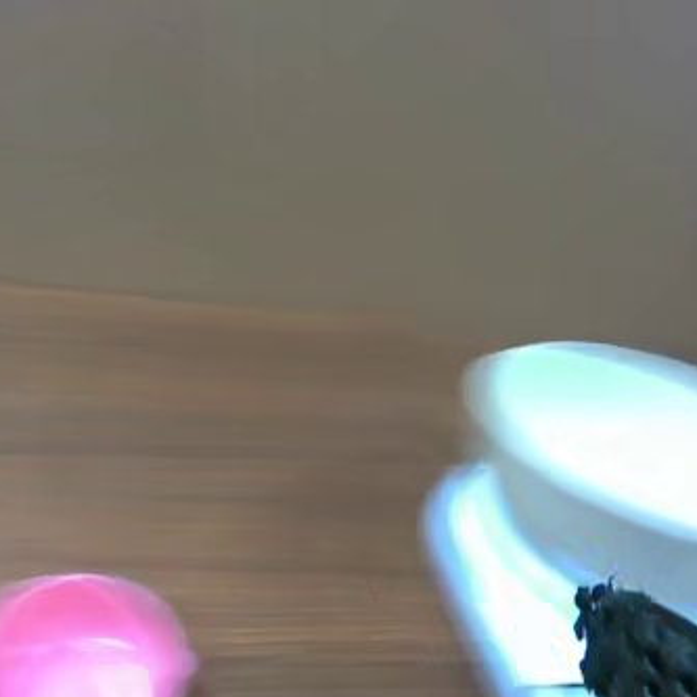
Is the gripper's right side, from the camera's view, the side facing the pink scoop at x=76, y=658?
no
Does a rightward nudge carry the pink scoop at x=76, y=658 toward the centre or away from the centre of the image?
toward the centre
